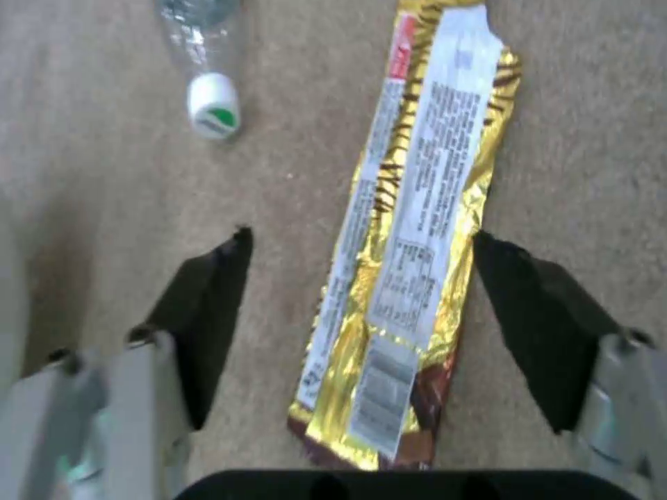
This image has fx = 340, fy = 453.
The estimated depth of the surface at x=427, y=26 from the camera is 7 inches.
From where the picture was taken, the long gold-brown snack wrapper at x=404, y=229 is about 7 inches away.
The direct distance between the surface at x=322, y=437 and the long gold-brown snack wrapper at x=404, y=229 works out to 4 inches.
